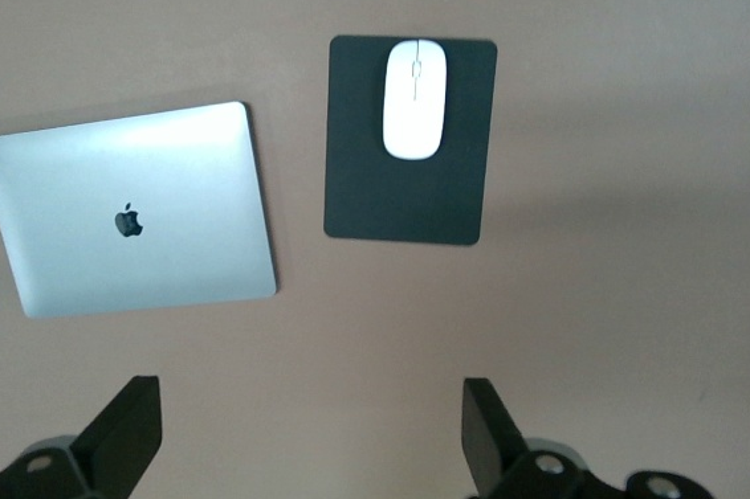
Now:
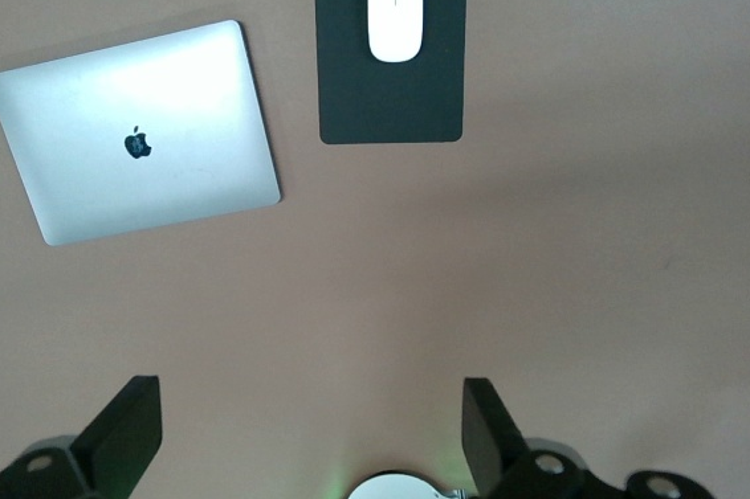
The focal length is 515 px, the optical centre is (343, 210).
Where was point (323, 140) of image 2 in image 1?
[327, 233]
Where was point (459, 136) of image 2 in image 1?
[475, 241]
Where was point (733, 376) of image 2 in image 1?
out of view
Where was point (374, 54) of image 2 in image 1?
[388, 149]
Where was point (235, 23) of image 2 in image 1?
[241, 105]
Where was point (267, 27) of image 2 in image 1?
[275, 110]
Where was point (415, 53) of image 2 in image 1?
[433, 151]
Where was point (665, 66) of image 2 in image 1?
[710, 184]
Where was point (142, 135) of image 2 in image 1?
[134, 213]
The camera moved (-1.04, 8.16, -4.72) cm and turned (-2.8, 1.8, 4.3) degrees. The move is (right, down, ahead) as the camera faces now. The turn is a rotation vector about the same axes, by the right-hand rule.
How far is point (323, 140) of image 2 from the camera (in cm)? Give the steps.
Same point in image 1: (327, 233)
Lens distortion: small
With the camera's turn undone = (327, 233) rotated by (2.8, -1.8, -4.3) degrees = (312, 210)
Disparity in y = 210 - 140 = 70 px
Pixels from centre = 210 - 210 = 0 px
Depth = (focal length × move down - pixels from centre × move ahead) / disparity = (515 × 8.16 - 0 × (-4.72)) / 70 = (4202.4 - 0) / 70 = 4202.4 / 70 = 60.0 cm
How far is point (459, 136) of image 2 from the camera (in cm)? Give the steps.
Same point in image 1: (475, 241)
Lens distortion: small
With the camera's turn undone = (475, 241) rotated by (2.8, -1.8, -4.3) degrees = (459, 206)
Disparity in y = 206 - 136 = 70 px
Pixels from centre = 206 - 210 = -4 px
Depth = (focal length × move down - pixels from centre × move ahead) / disparity = (515 × 8.16 - (-4) × (-4.72)) / 70 = (4202.4 - 18.88) / 70 = 4183.52 / 70 = 59.8 cm
